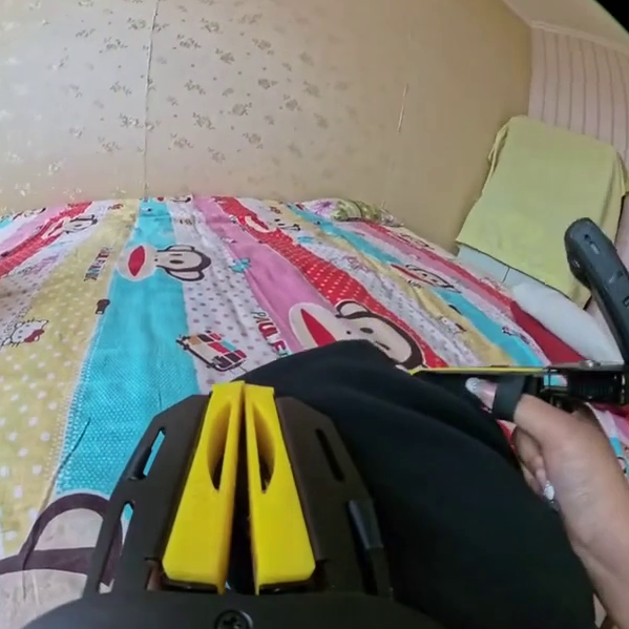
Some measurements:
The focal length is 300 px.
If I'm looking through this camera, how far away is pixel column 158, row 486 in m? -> 0.061 metres
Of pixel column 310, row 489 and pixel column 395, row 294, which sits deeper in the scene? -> Pixel column 395, row 294
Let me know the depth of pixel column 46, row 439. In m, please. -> 0.116 metres
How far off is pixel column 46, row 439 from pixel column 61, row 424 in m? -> 0.015 metres
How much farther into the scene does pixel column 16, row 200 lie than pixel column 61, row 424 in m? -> 0.654 metres
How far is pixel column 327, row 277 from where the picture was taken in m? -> 0.481 metres
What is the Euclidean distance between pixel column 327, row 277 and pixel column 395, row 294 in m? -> 0.113 metres
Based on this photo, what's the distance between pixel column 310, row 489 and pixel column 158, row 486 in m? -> 0.043 metres
